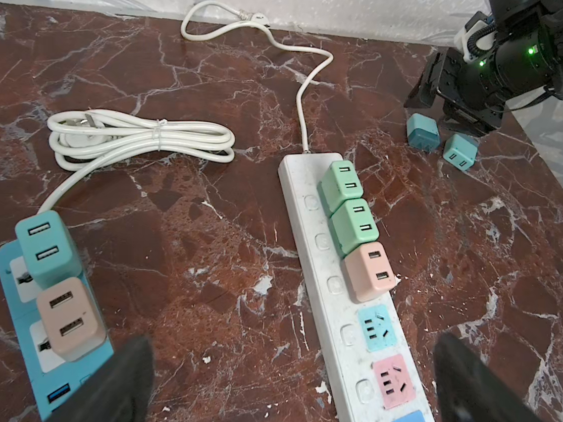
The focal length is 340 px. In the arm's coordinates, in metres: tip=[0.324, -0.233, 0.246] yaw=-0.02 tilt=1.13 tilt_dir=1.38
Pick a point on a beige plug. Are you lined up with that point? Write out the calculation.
Beige plug: pixel (71, 318)
Going straight down, the gripper lands at: (192, 404)
Offset right in the picture ≈ -0.090 m
Offset up in the picture ≈ 0.039 m
Picture right, in the arm's axes = (cos(yaw), sin(yaw)) = (cos(-0.02), sin(-0.02)) = (1.000, -0.020)
Picture up, in the arm's axes = (-sin(yaw), cos(yaw)) = (0.020, 1.000)
Move = offset right · picture right + offset up · picture up = -0.090 · (1.000, -0.020) + 0.039 · (0.020, 1.000) = (-0.089, 0.041) m
New position = tip + move = (0.324, -0.233) + (-0.089, 0.041) = (0.235, -0.192) m
Length of the move = √((-0.089)² + 0.041²) = 0.098 m
Lined up (within 0.02 m)? 0.098 ≥ 0.02, so no
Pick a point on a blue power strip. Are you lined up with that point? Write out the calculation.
Blue power strip: pixel (54, 383)
Going straight down, the gripper lands at: (192, 404)
Offset right in the picture ≈ -0.096 m
Offset up in the picture ≈ 0.009 m
Picture right, in the arm's axes = (cos(yaw), sin(yaw)) = (cos(-0.02), sin(-0.02)) = (1.000, -0.020)
Picture up, in the arm's axes = (-sin(yaw), cos(yaw)) = (0.020, 1.000)
Move = offset right · picture right + offset up · picture up = -0.096 · (1.000, -0.020) + 0.009 · (0.020, 1.000) = (-0.096, 0.011) m
New position = tip + move = (0.324, -0.233) + (-0.096, 0.011) = (0.228, -0.222) m
Length of the move = √((-0.096)² + 0.011²) = 0.097 m
Lined up (within 0.02 m)? 0.097 ≥ 0.02, so no
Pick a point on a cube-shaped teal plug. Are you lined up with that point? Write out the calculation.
Cube-shaped teal plug: pixel (51, 255)
Going straight down, the gripper lands at: (192, 404)
Offset right in the picture ≈ -0.114 m
Offset up in the picture ≈ 0.075 m
Picture right, in the arm's axes = (cos(yaw), sin(yaw)) = (cos(-0.02), sin(-0.02)) = (1.000, -0.020)
Picture up, in the arm's axes = (-sin(yaw), cos(yaw)) = (0.020, 1.000)
Move = offset right · picture right + offset up · picture up = -0.114 · (1.000, -0.020) + 0.075 · (0.020, 1.000) = (-0.113, 0.077) m
New position = tip + move = (0.324, -0.233) + (-0.113, 0.077) = (0.211, -0.156) m
Length of the move = √((-0.113)² + 0.077²) = 0.137 m
Lined up (within 0.02 m)? 0.137 ≥ 0.02, so no
